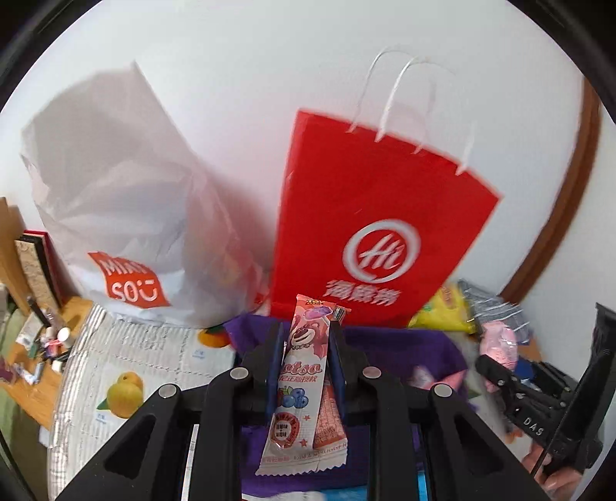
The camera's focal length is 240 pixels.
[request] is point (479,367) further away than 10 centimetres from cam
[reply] yes
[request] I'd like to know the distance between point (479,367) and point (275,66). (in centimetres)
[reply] 39.5 centimetres
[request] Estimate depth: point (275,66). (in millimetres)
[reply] 212 millimetres
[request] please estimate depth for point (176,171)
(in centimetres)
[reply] 16.2 centimetres
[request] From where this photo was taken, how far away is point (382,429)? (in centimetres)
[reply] 4.9 centimetres
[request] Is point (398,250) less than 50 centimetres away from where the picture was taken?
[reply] yes
